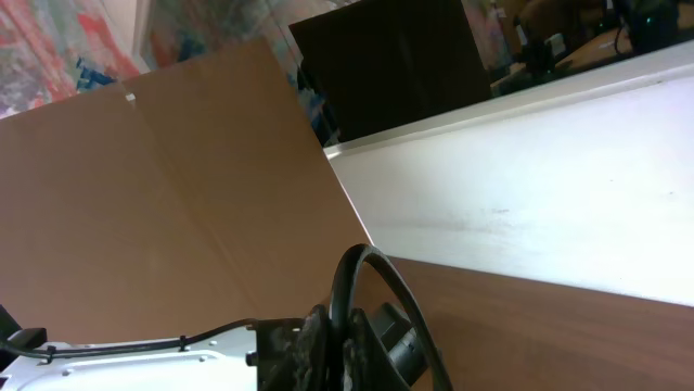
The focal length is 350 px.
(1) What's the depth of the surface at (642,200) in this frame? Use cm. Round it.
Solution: The camera is 52 centimeters from the surface at (642,200).
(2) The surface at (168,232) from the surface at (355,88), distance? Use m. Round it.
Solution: roughly 0.65 meters
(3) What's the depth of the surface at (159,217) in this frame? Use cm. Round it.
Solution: 80 centimeters from the camera.
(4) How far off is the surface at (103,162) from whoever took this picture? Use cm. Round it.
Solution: Estimated at 74 centimeters.
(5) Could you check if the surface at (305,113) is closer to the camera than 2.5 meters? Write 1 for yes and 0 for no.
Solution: 1
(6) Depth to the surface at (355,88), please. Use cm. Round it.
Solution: The surface at (355,88) sits about 106 centimeters away.
